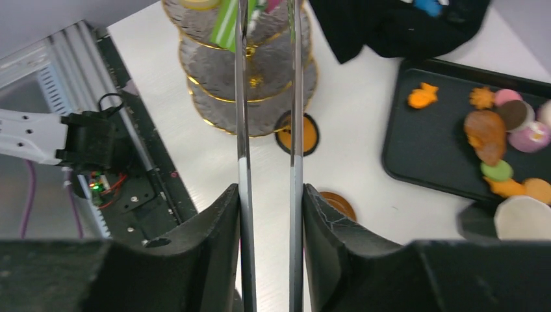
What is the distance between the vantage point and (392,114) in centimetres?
51.2

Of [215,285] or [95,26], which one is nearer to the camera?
[215,285]

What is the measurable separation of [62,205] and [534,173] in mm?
846

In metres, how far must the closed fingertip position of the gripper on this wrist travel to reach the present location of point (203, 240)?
0.079

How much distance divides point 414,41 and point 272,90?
276mm

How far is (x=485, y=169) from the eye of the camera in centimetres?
48.1

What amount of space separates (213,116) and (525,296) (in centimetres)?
48.5

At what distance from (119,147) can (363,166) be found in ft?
1.396

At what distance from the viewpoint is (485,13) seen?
19.67 inches

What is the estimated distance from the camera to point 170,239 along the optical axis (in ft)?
0.251

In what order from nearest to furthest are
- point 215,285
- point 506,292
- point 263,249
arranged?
1. point 506,292
2. point 215,285
3. point 263,249

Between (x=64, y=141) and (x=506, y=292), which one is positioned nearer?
(x=506, y=292)

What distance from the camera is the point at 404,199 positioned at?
0.491m

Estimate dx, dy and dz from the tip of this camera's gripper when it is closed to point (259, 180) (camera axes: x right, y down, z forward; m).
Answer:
(-0.024, 0.025, 0.358)

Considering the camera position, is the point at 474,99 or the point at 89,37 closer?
the point at 474,99

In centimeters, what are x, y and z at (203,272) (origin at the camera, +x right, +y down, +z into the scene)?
(-1.6, 2.6, 6.2)

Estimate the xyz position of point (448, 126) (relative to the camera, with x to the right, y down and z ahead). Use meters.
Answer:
(0.320, -0.056, 0.513)

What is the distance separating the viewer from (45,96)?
1.811 ft

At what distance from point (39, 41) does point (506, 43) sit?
0.934m

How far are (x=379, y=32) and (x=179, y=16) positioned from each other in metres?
0.374

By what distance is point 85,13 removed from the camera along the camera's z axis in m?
0.575

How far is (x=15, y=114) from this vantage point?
339 mm

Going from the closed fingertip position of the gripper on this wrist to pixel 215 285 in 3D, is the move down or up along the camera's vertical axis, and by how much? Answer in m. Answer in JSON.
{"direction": "down", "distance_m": 0.017}

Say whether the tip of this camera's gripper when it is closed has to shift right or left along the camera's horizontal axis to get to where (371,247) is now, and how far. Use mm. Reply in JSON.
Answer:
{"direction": "right", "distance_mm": 26}

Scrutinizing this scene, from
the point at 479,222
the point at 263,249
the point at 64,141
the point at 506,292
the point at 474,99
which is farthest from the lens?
the point at 474,99

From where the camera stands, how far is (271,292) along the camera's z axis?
1.539ft

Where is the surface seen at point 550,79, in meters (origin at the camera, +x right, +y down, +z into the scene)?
(0.513, -0.144, 0.520)
